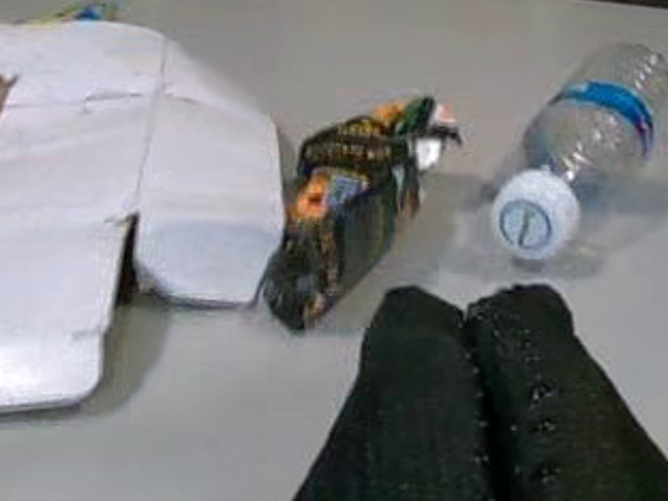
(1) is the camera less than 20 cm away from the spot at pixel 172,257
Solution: no
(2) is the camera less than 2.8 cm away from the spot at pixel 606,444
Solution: no
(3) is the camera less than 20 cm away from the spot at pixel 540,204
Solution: no
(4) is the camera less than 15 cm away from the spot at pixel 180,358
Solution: no
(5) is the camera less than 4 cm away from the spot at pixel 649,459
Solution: no
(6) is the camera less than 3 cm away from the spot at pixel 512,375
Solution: no
